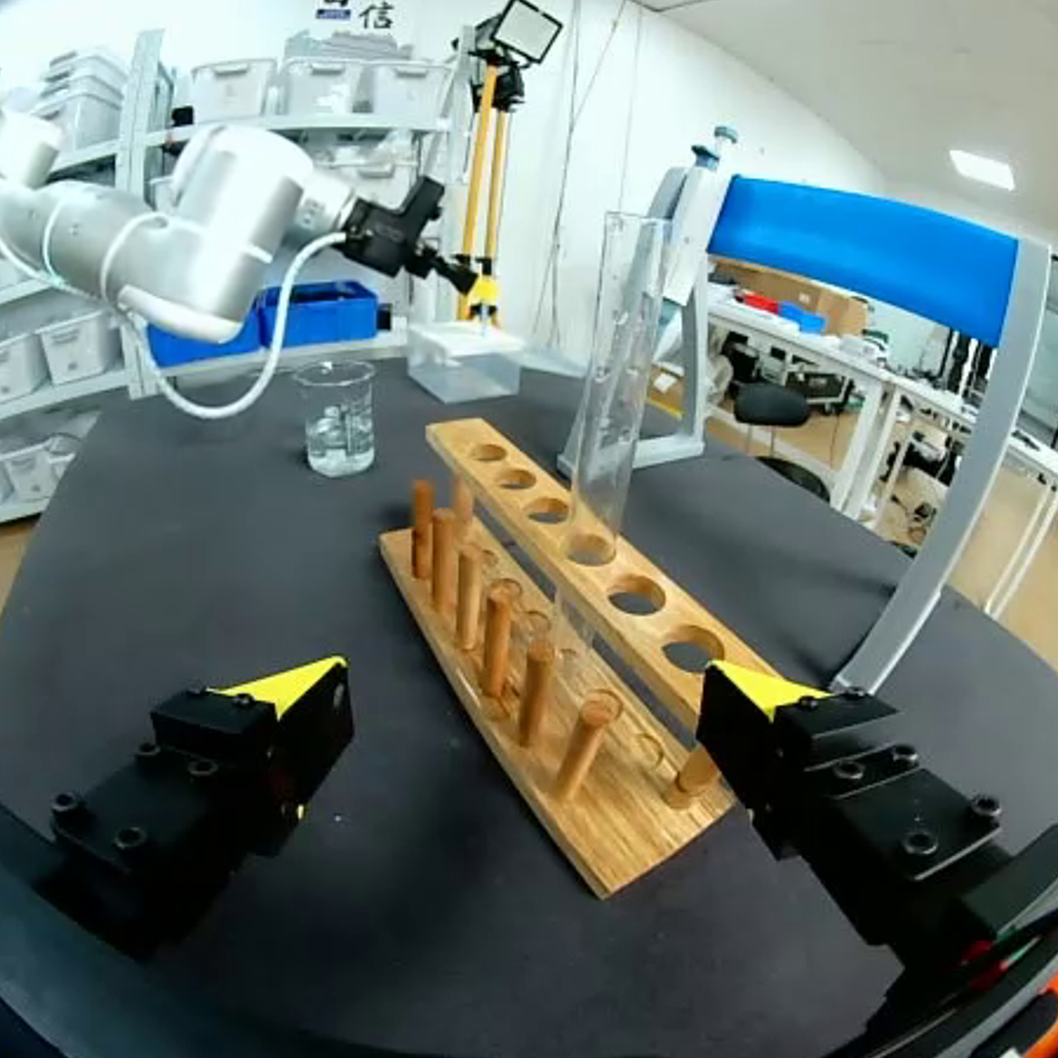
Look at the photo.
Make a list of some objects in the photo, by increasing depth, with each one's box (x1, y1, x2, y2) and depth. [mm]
wooden test tube rack: [381, 418, 774, 898], 174 mm
glass beaker: [294, 362, 376, 477], 357 mm
clear plastic box: [407, 322, 524, 402], 523 mm
white storage bin: [364, 61, 447, 122], 1278 mm
black office chair: [734, 381, 830, 501], 1439 mm
blue plastic bin: [254, 280, 379, 348], 1537 mm

